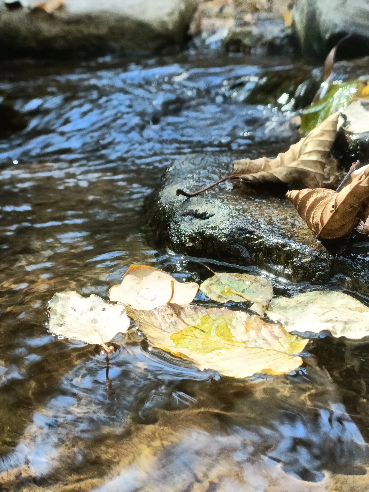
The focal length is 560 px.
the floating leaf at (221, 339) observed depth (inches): 11
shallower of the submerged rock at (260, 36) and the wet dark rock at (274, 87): wet dark rock
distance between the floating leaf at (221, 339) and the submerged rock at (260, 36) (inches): 40
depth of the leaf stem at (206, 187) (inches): 16
